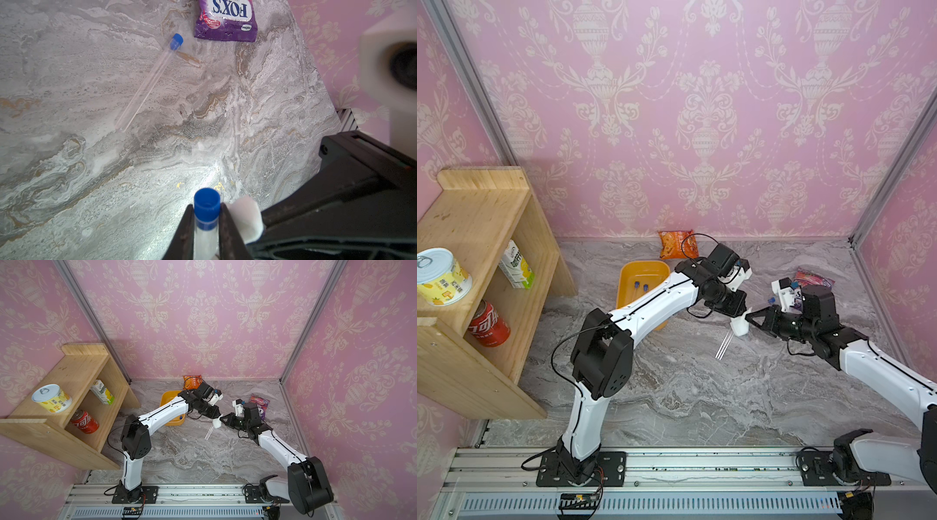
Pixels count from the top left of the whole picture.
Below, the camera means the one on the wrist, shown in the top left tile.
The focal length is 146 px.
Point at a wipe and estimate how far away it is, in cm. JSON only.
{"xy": [244, 218], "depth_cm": 8.0}
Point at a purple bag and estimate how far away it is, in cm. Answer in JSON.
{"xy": [225, 23], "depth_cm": 25.2}
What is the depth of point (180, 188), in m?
0.231
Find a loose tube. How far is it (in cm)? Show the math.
Location: (147, 85)
Edges: (117, 131), (180, 35)
Apparent span = sqrt((180 - 117)^2 + (131 - 35)^2) = 115 px
Actual span: about 16.1 cm
Depth = focal length * actual span / apparent span = 146 * 16.1 / 115 = 20.4 cm
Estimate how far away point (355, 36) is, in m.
0.377
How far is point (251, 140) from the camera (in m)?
0.296
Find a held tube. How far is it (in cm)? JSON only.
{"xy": [206, 227], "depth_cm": 8.6}
